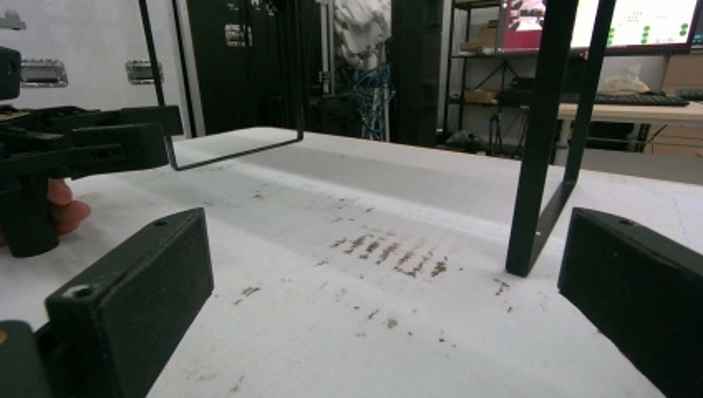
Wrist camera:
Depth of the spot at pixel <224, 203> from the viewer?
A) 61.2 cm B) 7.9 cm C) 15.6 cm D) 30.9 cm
D
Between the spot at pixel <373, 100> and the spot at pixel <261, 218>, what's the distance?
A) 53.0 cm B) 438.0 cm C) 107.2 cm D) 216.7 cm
D
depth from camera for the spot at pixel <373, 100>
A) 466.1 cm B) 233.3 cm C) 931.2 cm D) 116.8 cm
B
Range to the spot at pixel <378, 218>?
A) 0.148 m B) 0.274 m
B
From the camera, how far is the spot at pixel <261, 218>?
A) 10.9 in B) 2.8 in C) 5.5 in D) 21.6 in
A
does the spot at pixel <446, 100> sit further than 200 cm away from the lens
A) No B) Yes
B
